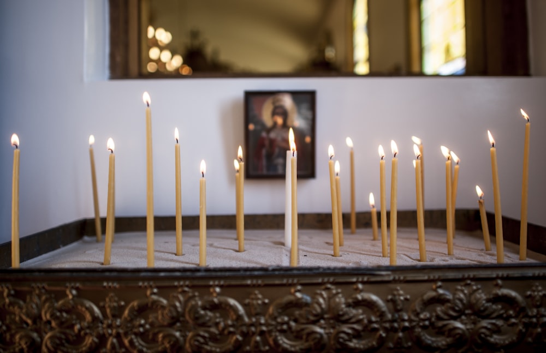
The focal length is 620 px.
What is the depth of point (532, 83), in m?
1.304
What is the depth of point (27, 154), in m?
1.282
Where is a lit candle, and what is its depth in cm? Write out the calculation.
Pixel: (148, 181)
Endpoints: (145, 91), (150, 267)
Apparent size = √((150 − 145)² + (267 − 91)²) = 176 px
Physical size ≈ 24.5 cm
Depth = focal length × physical size ÷ apparent size = 620 × 24.5 ÷ 176 = 86.3 cm
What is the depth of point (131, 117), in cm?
128.8
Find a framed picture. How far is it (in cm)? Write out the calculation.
Pixel: (276, 130)
Endpoints: (273, 177), (284, 90)
Apparent size = √((284 − 273)² + (177 − 90)²) = 88 px
Physical size ≈ 17.9 cm
Depth = focal length × physical size ÷ apparent size = 620 × 17.9 ÷ 88 = 126.1 cm
